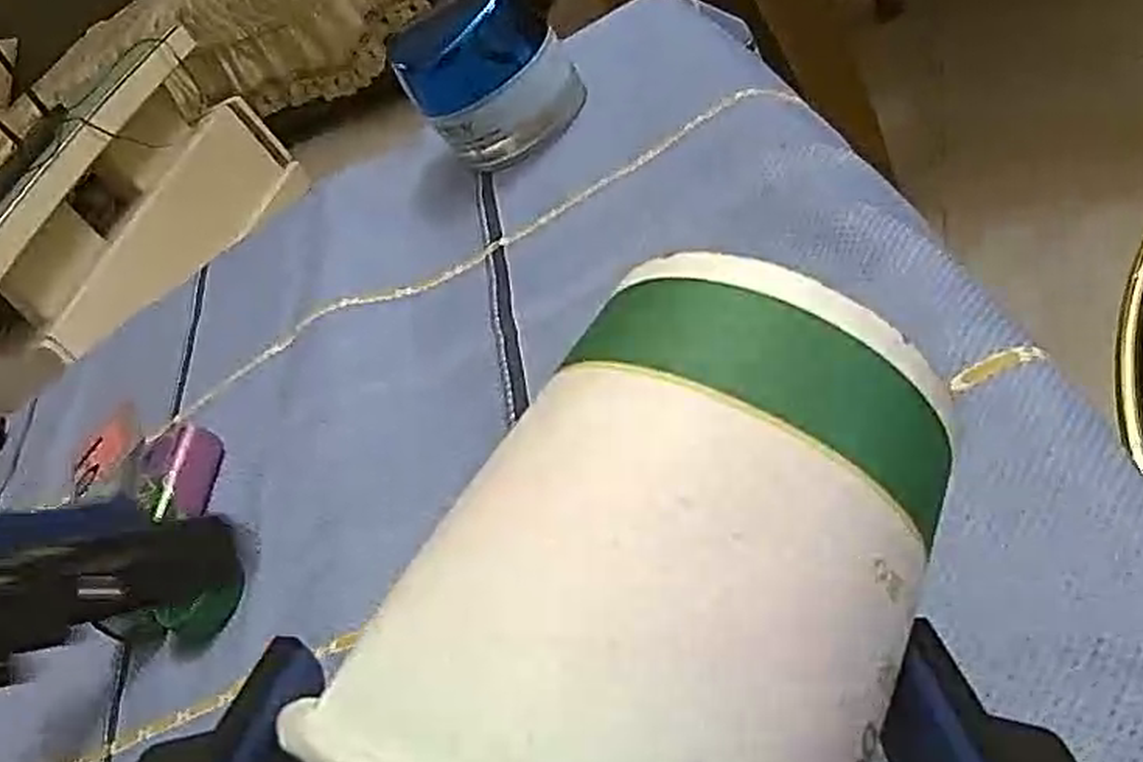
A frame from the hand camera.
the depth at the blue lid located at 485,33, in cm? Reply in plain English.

The z-distance from the camera to the blue lid located at 485,33 is 34.7 centimeters.

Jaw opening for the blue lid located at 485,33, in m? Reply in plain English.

The true width of the blue lid located at 485,33 is 0.059 meters.

